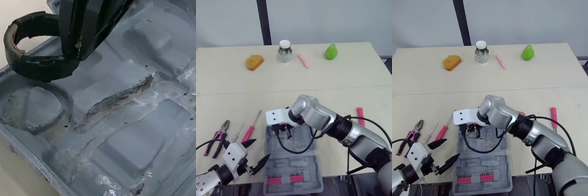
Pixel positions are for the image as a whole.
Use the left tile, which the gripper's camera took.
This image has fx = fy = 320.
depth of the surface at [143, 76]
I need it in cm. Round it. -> About 22 cm.
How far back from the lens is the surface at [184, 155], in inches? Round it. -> The surface at [184, 155] sits about 7 in away.
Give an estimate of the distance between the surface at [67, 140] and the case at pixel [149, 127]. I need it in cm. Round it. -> Somewhere around 5 cm.
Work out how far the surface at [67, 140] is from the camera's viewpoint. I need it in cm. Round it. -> Roughly 19 cm.
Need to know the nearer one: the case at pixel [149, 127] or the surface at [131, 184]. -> It's the surface at [131, 184].
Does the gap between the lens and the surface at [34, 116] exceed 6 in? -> yes
